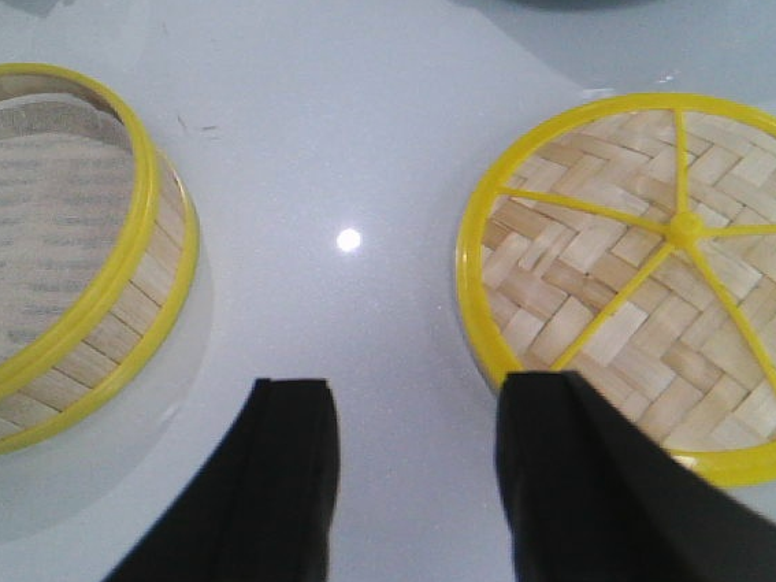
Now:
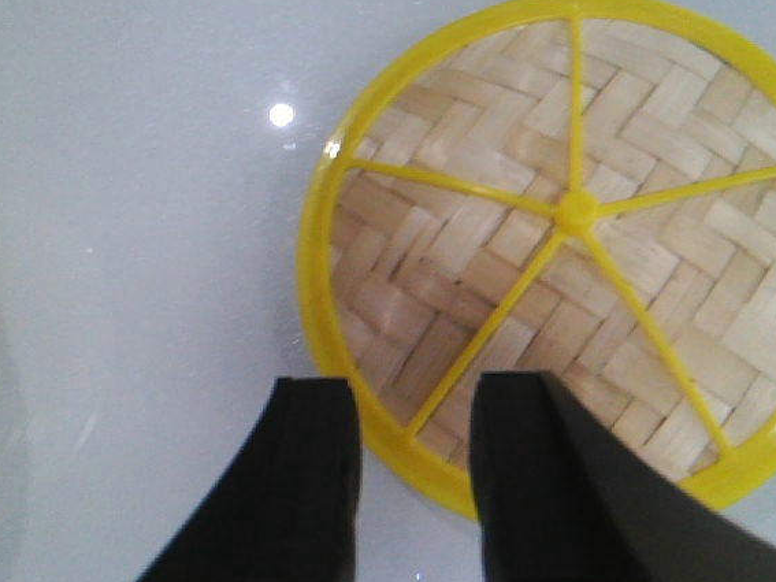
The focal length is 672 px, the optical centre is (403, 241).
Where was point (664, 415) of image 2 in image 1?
[749, 390]
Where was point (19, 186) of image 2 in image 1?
[234, 189]
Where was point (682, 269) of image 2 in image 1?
[764, 282]
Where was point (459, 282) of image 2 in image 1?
[587, 274]
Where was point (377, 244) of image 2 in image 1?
[520, 245]
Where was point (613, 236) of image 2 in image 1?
[711, 252]
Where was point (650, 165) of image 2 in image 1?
[739, 208]
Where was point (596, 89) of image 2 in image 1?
[695, 155]
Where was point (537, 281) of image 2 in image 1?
[650, 278]
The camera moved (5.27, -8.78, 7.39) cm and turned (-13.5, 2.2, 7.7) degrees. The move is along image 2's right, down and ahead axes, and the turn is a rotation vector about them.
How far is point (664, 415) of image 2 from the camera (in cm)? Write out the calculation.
Same point in image 1: (749, 390)
Lens distortion: small
Corrected for the turn = (749, 390) rotated by (13.5, -2.2, -7.7) degrees = (718, 184)
Parallax in y = 184 - 415 = -231 px
Pixels from centre = 184 - 241 = -57 px
Depth = (focal length × move down - pixels from centre × move ahead) / parallax = (672 × (-8.78) - (-57) × 7.39) / (-231) = (-5900.16 - (-421.23)) / (-231) = -5478.93 / (-231) = 23.7 cm
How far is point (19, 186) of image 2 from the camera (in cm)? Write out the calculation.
Same point in image 1: (234, 189)
Lens distortion: small
Corrected for the turn = (234, 189) rotated by (13.5, -2.2, -7.7) degrees = (181, 49)
Parallax in x = 181 - 19 = 162 px
Pixels from centre = 181 - 403 = -222 px
Depth = (focal length × move right - pixels from centre × move ahead) / parallax = (672 × 5.27 - (-222) × 7.39) / 162 = (3541.44 - (-1640.58)) / 162 = 5182.02 / 162 = 32.0 cm
